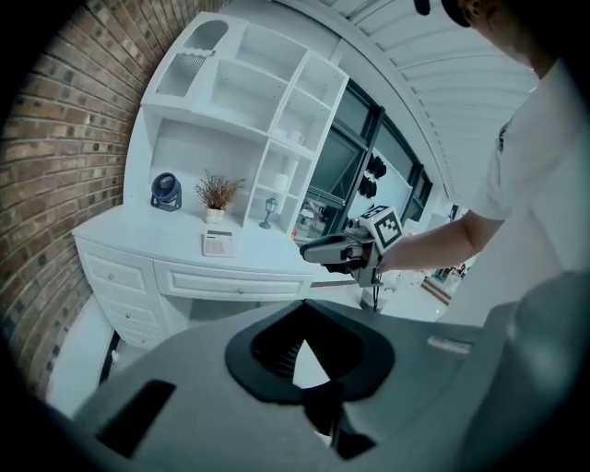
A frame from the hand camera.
Question: what's the gap in depth from the point at <220, 246> to the point at <237, 132>
Give it in mm. No need to be exact. Reply in plain English.
Answer: Close to 182mm.

Question: Give the depth of the point at <232, 147> relative to the camera. Give it in mm. No need to be exact. Reply in plain English.
Answer: The depth is 769mm.

Question: Depth to the point at <348, 122>, please. Give it in mm. No need to be exact. Reply in plain English.
Answer: Close to 1377mm.

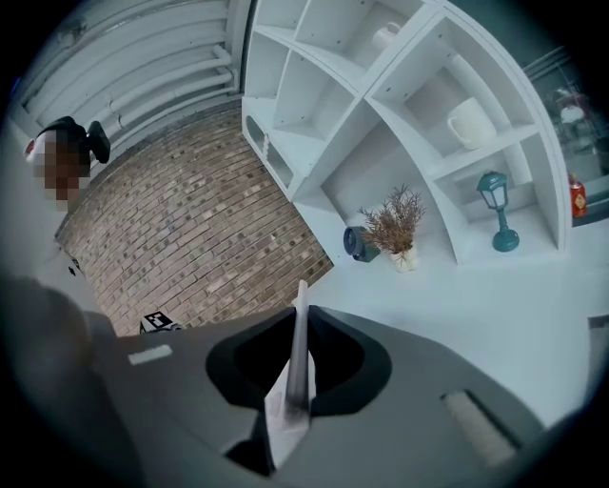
Question: what's the gap in depth from the point at <398, 255> to the point at <356, 194>
Give it in mm. No need to be exact. Reply in plain English.
Answer: Close to 394mm.

Question: Give the depth of the point at <240, 209> relative to the camera. Give it in mm. No need to be exact. Reply in plain English.
Answer: The depth is 922mm.

Question: Depth to the point at <368, 190>, please. Give it in mm. No need to be exact. Reply in plain English.
Answer: Close to 719mm.

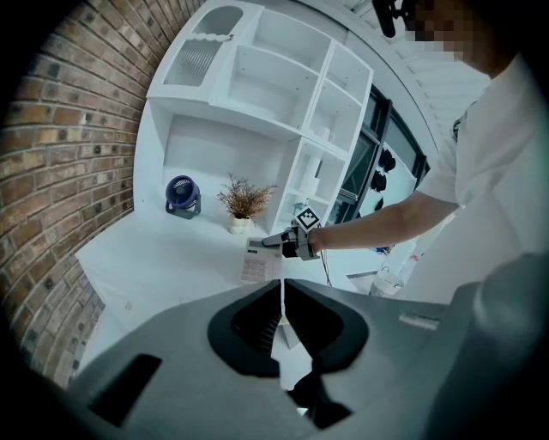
Question: what's the gap in depth from the calculator located at <259, 260> to the point at <236, 223>
Give it in mm. No need to be exact. Reply in plain English.
Answer: Close to 174mm.

Question: Give the depth of the point at <311, 247> relative to the camera. Give it in mm. No need to be exact. Reply in plain English.
Answer: The depth is 389mm.

Question: Depth to the point at <226, 174>, please. Give it in mm. No need to be exact. Reply in plain English.
Answer: Close to 734mm.

